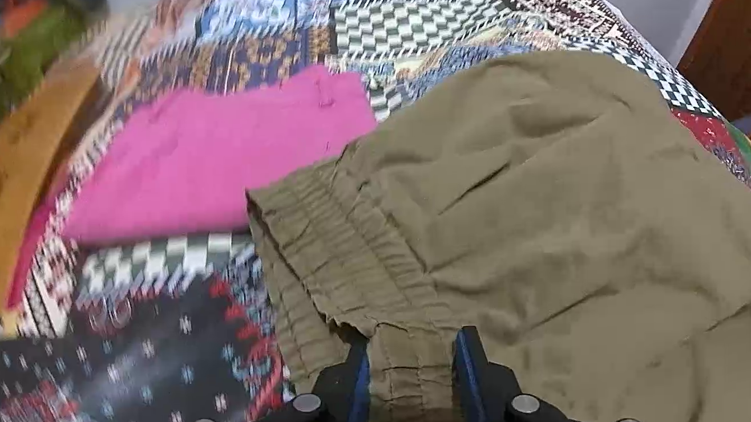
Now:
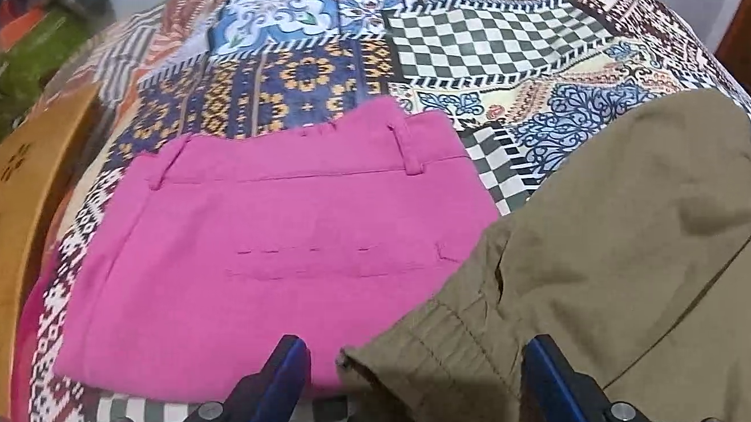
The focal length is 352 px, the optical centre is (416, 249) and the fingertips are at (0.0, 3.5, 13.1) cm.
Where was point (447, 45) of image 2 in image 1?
[377, 29]
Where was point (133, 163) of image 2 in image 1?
[132, 115]
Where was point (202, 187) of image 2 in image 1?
[184, 119]
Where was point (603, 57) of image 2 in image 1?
[497, 28]
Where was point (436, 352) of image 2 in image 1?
[296, 192]
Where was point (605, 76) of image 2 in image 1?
[491, 40]
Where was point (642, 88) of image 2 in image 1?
[515, 44]
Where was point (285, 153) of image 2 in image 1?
[241, 100]
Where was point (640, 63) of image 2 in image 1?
[522, 27]
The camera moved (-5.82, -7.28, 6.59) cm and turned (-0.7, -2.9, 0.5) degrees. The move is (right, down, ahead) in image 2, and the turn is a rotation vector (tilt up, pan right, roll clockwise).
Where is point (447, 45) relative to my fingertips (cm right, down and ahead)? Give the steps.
Match in image 1: (377, 29)
Lens distortion: too large to triangulate
Depth ≈ 27.6 cm
Right of the camera ≈ 2.8 cm
Down from the camera ≈ -18.2 cm
From the fingertips = (right, down, depth) − fingertips = (2.8, -18.2, 27.6) − (0.0, 3.5, 13.1) = (2.8, -21.7, 14.5) cm
Between the fingers? no
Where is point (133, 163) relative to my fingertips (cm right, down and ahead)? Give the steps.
Match in image 1: (132, 115)
Lens distortion: too large to triangulate
Depth ≈ 19.3 cm
Right of the camera ≈ -21.2 cm
Down from the camera ≈ -6.4 cm
From the fingertips = (right, down, depth) − fingertips = (-21.2, -6.4, 19.3) − (0.0, 3.5, 13.1) = (-21.2, -9.9, 6.2) cm
Between the fingers? no
